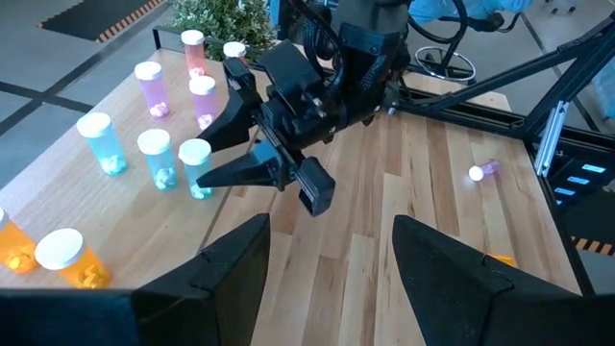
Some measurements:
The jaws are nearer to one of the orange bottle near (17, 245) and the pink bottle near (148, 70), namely the orange bottle.
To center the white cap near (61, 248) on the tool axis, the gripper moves 6.9 inches to the left and 2.3 inches down.
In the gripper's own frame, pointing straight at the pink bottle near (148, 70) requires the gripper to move up.
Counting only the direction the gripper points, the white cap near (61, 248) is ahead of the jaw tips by 3.0 inches.
